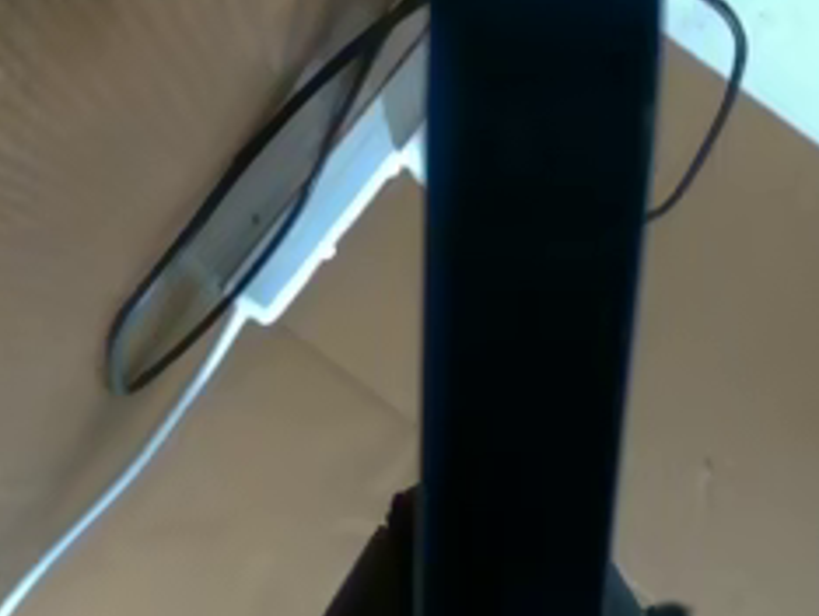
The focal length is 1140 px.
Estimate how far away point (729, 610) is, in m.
0.939
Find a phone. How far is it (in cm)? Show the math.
Position in the image: (540, 222)
Edges: (423, 299), (633, 304)
Span in pixels = √((633 - 423)² + (304 - 299)²) = 210 px
Real span ≈ 1.0 cm
Depth = focal length × real span / span in pixels = 1140 × 1.0 / 210 = 5.4 cm
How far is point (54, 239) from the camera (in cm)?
26.4
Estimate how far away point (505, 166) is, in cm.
5.3
